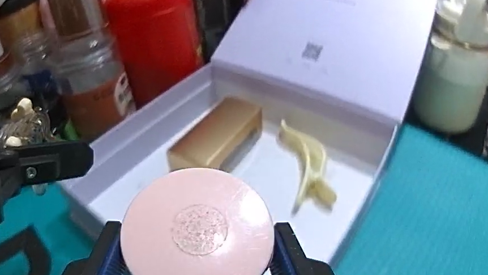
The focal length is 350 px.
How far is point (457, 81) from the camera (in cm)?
29.3
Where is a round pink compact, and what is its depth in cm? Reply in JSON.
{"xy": [197, 241], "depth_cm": 10.4}
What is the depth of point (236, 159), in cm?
33.5
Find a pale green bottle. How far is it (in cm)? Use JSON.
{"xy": [454, 73], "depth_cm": 29.2}
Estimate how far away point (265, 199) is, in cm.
30.4
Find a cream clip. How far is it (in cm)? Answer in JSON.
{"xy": [309, 170], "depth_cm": 29.9}
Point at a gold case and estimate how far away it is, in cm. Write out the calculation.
Position in the image: (216, 136)
Opposite edges: (200, 121), (235, 160)
Span in pixels = √((235 − 200)² + (160 − 121)²) = 52 px
True span ≈ 5.1 cm
Depth = focal length × true span ÷ span in pixels = 350 × 5.1 ÷ 52 = 34.3 cm
